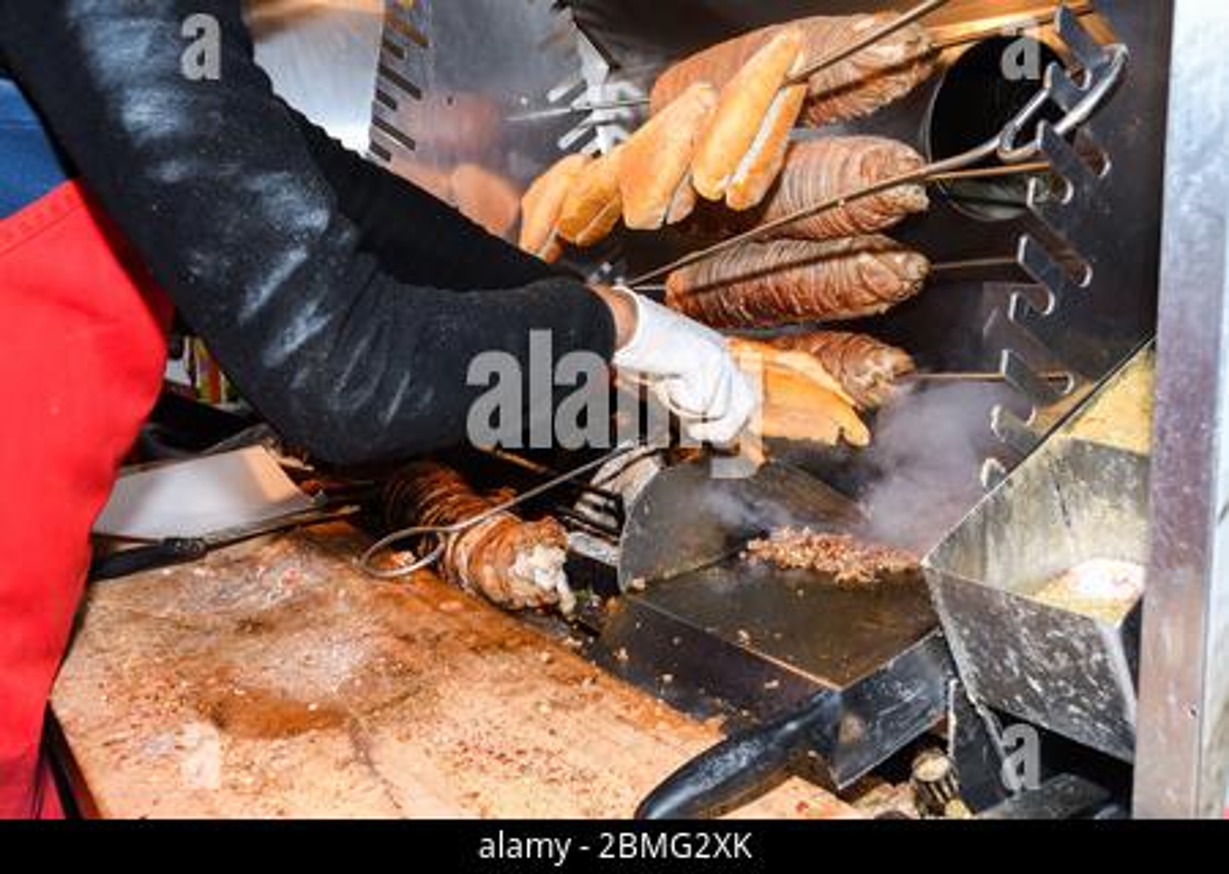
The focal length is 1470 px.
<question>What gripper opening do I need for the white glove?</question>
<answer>0.3 ft</answer>
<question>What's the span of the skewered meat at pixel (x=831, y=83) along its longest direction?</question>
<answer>0.8 ft</answer>
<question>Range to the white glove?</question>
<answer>4.6 ft</answer>
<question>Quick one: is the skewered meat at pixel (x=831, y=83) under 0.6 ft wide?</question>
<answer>yes</answer>
